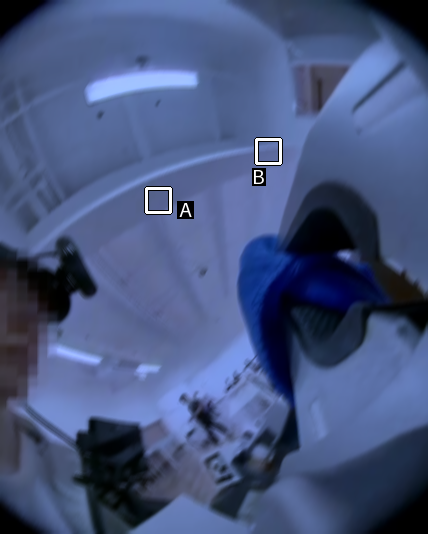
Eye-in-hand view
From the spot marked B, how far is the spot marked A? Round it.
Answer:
The distance is about 1.2 metres.
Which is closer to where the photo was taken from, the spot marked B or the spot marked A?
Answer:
The spot marked A, by the look of it.
